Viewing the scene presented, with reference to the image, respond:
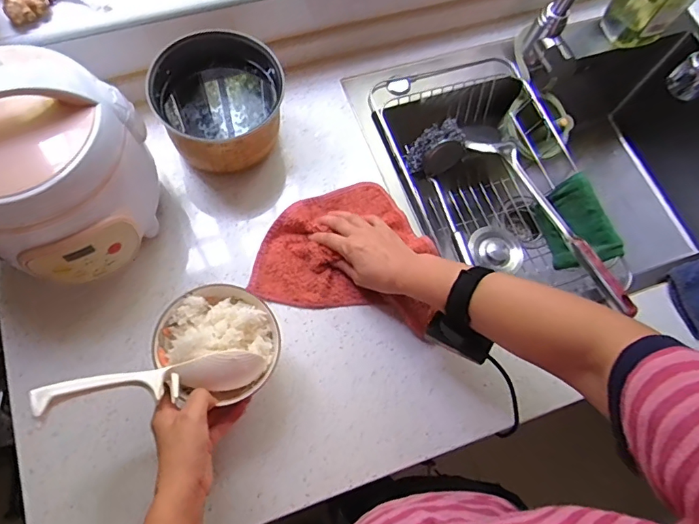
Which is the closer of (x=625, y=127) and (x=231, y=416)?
(x=231, y=416)

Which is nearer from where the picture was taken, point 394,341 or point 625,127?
point 394,341

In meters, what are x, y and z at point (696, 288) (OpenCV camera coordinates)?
(0.465, 0.035, 0.667)

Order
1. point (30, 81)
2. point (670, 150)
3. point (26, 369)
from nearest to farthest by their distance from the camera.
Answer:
point (30, 81) → point (26, 369) → point (670, 150)

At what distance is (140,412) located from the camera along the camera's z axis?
53.0 centimetres

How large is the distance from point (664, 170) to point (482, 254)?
0.650m

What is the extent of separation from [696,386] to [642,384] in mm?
29

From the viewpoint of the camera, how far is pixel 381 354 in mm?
591

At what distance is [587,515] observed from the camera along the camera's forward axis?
1.012 ft

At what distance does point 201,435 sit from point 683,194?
3.774 feet

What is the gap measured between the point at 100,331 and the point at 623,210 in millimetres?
1023

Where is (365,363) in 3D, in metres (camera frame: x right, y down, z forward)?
(0.019, 0.125, 0.585)

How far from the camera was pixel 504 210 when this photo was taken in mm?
794

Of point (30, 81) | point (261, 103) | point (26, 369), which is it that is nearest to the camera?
point (30, 81)

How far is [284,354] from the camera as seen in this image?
1.880 ft

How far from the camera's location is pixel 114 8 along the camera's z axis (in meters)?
0.573

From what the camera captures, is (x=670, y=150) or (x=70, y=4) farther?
(x=670, y=150)

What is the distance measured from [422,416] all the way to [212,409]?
0.833ft

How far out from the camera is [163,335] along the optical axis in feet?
1.587

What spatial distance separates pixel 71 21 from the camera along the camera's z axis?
55.9 centimetres

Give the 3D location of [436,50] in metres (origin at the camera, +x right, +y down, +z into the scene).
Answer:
(0.141, -0.346, 0.780)

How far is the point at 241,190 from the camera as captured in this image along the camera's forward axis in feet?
2.093

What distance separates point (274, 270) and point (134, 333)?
18.8 cm
